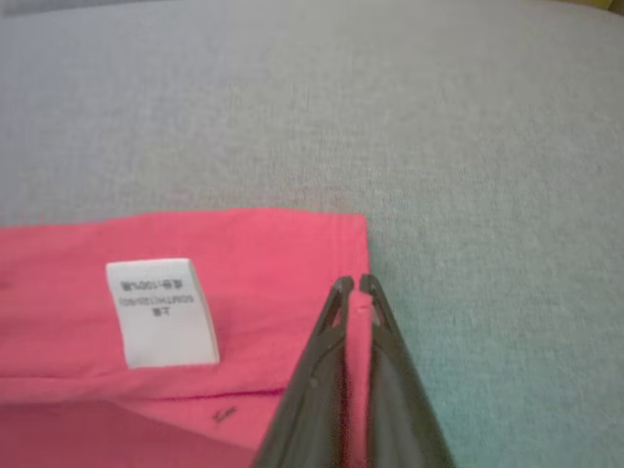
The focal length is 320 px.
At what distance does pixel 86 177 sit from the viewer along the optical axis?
0.212 m

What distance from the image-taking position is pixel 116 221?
0.598ft

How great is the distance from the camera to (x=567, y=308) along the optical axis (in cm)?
14.5

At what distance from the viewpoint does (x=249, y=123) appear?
0.718 ft

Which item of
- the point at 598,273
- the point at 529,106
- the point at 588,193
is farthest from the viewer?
the point at 529,106

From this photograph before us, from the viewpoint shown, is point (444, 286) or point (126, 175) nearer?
point (444, 286)

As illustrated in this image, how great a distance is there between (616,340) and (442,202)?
0.113 meters

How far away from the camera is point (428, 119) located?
0.688 ft

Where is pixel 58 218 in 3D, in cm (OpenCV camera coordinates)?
(-14.4, -0.8, 19.9)

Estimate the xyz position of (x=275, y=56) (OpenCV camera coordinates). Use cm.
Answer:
(-2.7, -13.3, 25.6)

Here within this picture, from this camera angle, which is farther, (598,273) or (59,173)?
(59,173)

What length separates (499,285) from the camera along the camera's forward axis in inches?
6.07

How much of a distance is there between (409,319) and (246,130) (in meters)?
0.154

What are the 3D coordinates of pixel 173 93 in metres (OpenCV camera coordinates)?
(-0.095, -0.097, 0.242)

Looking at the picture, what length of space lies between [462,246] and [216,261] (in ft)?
0.419

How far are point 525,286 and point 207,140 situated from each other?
8.08 inches

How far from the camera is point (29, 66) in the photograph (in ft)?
0.941

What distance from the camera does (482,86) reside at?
224mm

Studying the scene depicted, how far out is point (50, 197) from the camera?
208 millimetres

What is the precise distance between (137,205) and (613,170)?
29.1 cm

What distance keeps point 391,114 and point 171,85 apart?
0.157 meters

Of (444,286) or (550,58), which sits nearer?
(444,286)

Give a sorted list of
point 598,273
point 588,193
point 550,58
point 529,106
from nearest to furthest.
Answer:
point 598,273 < point 588,193 < point 529,106 < point 550,58
